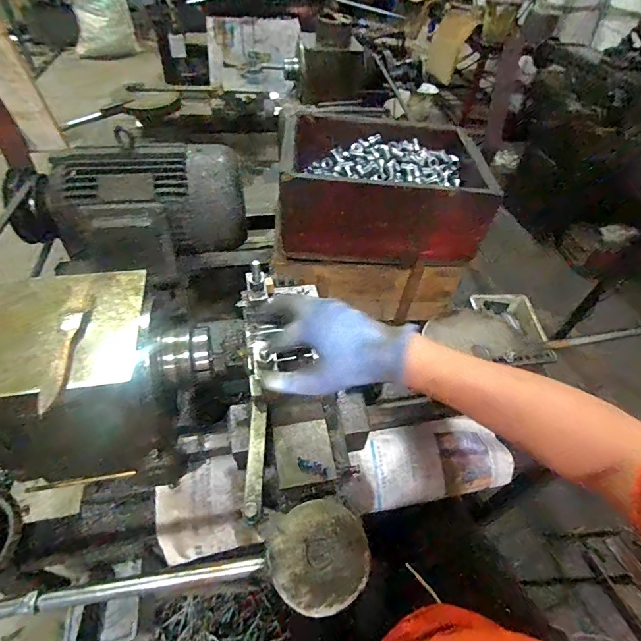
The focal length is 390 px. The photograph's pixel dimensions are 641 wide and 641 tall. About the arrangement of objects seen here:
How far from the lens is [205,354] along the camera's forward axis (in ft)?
1.518

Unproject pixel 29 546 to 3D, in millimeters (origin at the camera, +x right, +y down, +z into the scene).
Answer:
(-381, 296, 535)

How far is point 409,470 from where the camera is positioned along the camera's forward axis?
0.612 m

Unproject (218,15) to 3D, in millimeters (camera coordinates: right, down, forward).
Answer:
(-605, -1813, 2301)

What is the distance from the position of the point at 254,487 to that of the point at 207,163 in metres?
0.518

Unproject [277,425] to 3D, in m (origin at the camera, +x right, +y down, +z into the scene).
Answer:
(-0.053, 0.131, 0.500)

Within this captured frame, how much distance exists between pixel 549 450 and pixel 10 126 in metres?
1.024

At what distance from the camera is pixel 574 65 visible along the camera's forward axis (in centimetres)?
193.4

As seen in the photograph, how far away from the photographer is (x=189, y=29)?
2296 millimetres

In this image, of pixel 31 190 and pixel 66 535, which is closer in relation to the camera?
pixel 66 535

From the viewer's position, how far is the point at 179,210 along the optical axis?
646 millimetres

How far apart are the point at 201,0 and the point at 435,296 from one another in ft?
8.198

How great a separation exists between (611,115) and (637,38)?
1.593 feet

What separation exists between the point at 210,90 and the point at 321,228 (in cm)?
84.7

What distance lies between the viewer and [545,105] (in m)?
2.146

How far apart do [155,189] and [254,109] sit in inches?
25.72

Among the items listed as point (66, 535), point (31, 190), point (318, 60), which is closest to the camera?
point (66, 535)

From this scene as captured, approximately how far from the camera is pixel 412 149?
72.9cm

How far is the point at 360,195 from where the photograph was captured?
0.627m

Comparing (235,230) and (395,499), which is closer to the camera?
(395,499)

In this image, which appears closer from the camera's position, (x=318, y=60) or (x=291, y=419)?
(x=291, y=419)

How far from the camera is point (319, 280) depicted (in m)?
0.725

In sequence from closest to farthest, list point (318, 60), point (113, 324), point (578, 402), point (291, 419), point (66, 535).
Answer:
1. point (578, 402)
2. point (113, 324)
3. point (291, 419)
4. point (66, 535)
5. point (318, 60)
